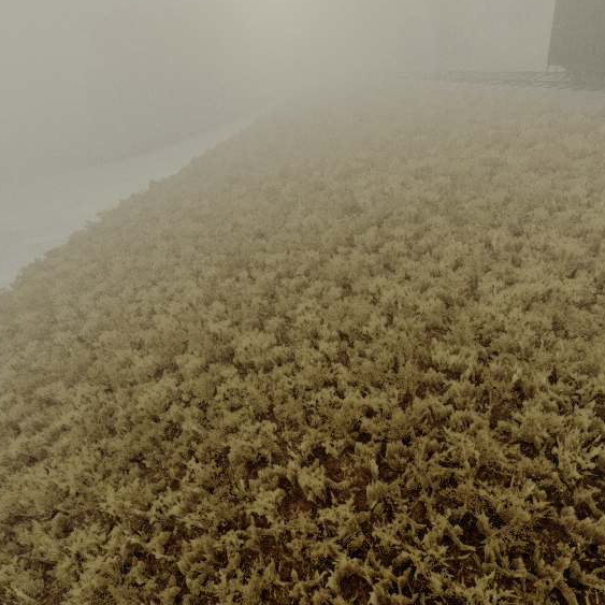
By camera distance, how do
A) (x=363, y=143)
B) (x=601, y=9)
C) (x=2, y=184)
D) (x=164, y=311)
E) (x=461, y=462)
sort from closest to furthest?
(x=461, y=462)
(x=164, y=311)
(x=601, y=9)
(x=363, y=143)
(x=2, y=184)

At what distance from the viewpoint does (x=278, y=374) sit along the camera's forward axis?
6.50 metres

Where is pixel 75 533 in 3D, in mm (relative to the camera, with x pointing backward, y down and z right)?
(-5012, 3445, -3376)

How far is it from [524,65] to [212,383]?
31266mm

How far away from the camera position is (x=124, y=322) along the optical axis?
9.06 metres

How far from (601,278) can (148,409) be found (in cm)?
915

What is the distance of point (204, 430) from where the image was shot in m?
6.09

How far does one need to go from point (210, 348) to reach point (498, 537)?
5889 millimetres

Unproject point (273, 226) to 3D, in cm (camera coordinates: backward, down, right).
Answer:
(-1245, -273, -104)

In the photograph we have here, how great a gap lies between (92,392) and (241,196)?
492 inches

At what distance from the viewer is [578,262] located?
7.02 meters

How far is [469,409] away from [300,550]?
3169mm

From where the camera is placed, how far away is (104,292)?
37.4 feet

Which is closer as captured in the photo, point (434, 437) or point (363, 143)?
point (434, 437)

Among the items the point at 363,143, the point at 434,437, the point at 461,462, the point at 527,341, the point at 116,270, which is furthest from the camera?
the point at 363,143

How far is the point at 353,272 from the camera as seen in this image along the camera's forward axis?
8599 millimetres

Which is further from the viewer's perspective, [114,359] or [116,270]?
[116,270]

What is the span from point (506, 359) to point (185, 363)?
635 cm

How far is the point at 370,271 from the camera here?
9.20 meters

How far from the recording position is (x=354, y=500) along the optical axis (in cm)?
464

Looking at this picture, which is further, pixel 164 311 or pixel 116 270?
pixel 116 270
